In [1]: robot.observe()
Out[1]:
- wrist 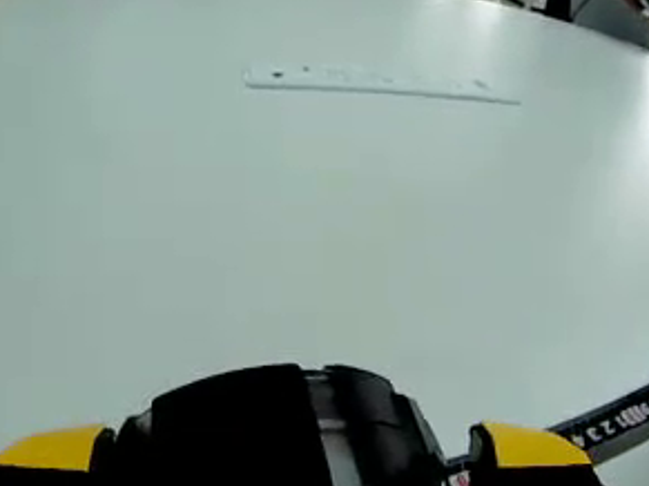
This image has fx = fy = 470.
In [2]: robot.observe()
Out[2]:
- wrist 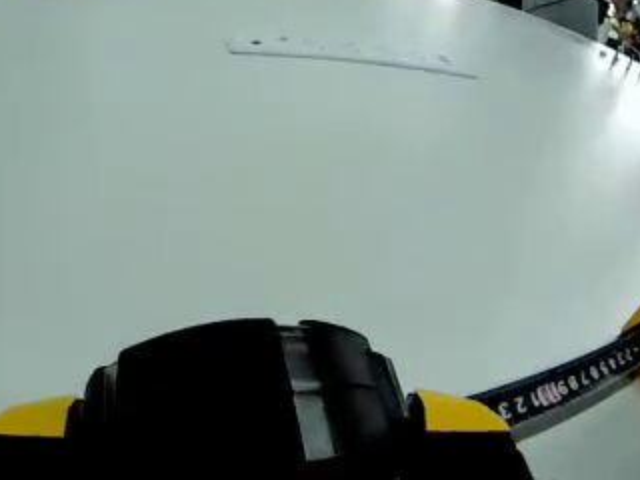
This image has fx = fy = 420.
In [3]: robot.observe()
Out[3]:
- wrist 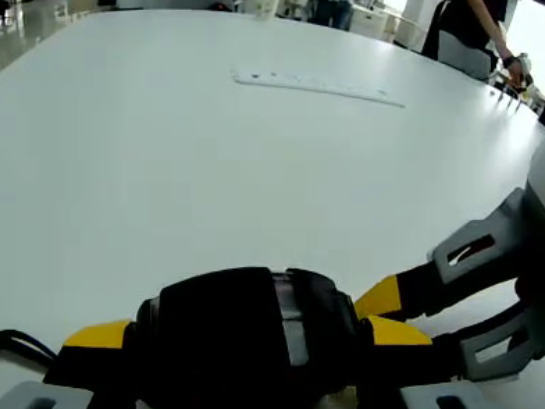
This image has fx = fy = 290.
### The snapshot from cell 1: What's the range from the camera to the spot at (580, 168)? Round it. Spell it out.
Forty centimetres.

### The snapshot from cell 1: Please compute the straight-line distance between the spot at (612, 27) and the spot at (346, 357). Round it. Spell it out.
One hundred forty-two centimetres.

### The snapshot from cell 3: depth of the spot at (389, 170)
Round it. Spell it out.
Thirty-one centimetres.

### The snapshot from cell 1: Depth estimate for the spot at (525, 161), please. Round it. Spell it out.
Thirty-nine centimetres.

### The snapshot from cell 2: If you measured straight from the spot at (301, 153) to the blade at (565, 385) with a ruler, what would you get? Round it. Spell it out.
Twenty-two centimetres.

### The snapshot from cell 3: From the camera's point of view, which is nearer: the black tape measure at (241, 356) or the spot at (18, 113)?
The black tape measure at (241, 356).

